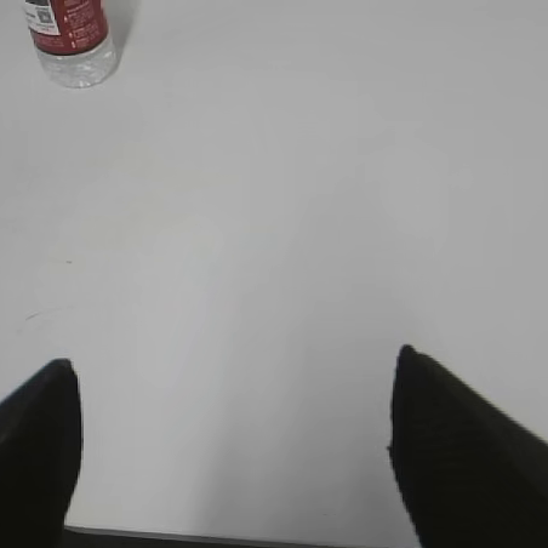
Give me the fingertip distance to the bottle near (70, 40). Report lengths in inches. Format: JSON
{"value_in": 16.6}
